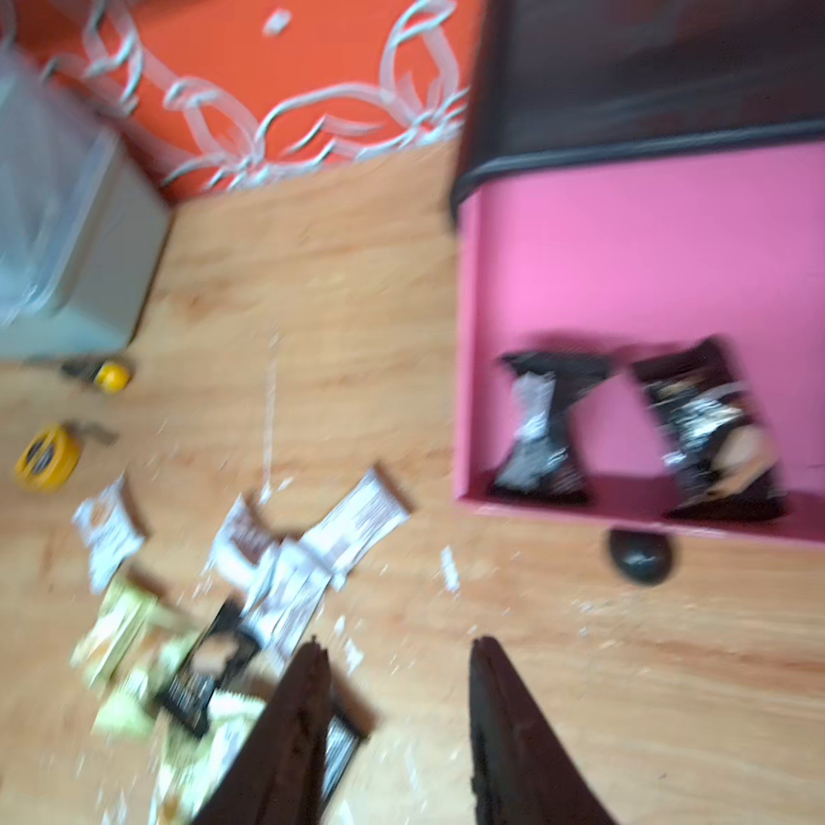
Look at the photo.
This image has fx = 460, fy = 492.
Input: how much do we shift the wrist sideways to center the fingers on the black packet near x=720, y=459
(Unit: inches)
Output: 5.3 in right.
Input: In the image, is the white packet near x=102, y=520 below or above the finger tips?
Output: Above.
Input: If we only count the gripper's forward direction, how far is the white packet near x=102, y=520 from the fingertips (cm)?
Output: 27.7 cm.
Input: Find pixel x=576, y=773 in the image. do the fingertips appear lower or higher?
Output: Higher.
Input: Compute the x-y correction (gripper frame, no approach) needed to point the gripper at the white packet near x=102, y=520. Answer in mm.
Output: 280 mm left, 198 mm down.
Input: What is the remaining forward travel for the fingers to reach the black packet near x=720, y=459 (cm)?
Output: 10.3 cm.
